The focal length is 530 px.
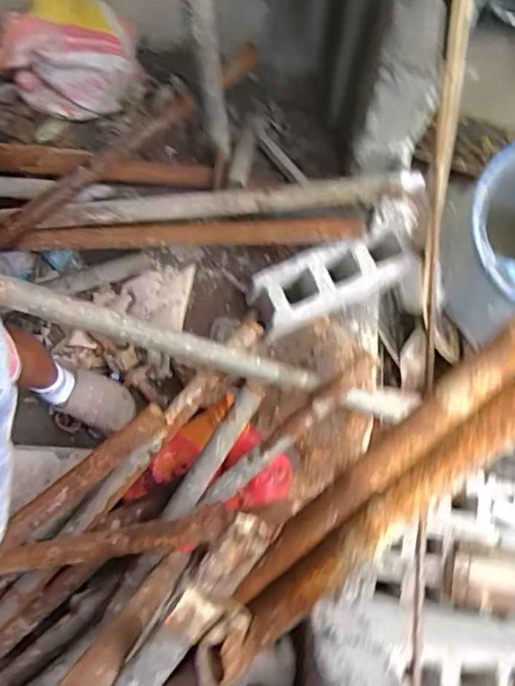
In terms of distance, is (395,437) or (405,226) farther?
(405,226)

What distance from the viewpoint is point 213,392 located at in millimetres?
1341

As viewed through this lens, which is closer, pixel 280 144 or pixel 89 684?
pixel 89 684

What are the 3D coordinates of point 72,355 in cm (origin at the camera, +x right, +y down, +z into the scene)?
(-46.1, 3.2, 134.4)

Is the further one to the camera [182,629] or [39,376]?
[39,376]

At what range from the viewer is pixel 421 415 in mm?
590

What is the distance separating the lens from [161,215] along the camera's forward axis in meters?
1.195

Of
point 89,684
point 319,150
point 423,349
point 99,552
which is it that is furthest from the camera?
point 423,349

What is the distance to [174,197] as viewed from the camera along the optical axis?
1.190m

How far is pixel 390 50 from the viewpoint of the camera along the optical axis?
90.4 cm

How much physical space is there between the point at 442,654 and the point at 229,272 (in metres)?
0.970

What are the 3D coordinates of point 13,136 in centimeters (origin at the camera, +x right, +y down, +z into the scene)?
(-64.7, -54.8, 142.8)

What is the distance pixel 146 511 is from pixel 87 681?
1.825 ft

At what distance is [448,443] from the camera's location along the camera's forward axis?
1.873 ft

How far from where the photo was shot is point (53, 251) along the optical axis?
1.357 meters

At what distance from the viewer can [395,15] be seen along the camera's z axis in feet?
2.767

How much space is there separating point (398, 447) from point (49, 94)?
1.271 metres

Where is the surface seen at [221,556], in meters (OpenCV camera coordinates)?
(-0.040, 0.241, 0.609)

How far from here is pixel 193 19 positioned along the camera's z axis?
87.3cm

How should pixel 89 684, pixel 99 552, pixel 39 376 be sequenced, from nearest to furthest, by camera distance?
1. pixel 89 684
2. pixel 99 552
3. pixel 39 376

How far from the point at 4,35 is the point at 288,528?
1287mm

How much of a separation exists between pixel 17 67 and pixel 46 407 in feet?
2.701

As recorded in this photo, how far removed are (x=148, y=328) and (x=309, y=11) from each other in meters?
0.950
